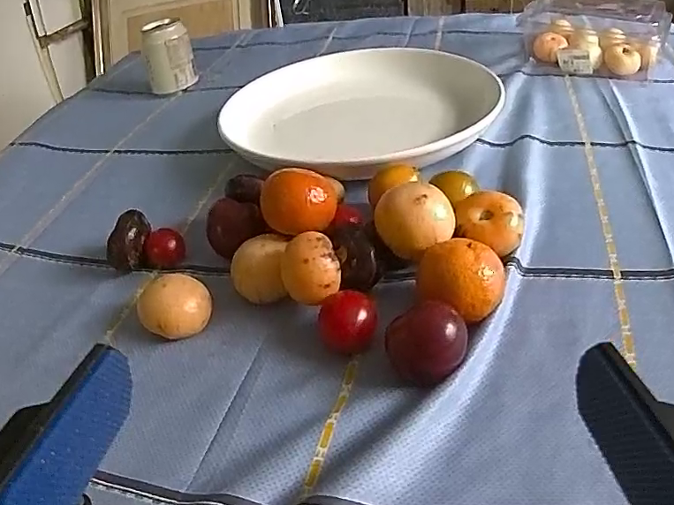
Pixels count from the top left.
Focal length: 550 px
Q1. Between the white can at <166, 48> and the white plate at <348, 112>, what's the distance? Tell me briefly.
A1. 26.4 cm or so.

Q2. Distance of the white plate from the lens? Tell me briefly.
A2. Maybe 52.1 cm.

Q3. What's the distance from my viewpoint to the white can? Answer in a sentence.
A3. It's about 62.1 cm away.

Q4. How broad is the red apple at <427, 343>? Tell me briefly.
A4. Approximately 3.9 cm.

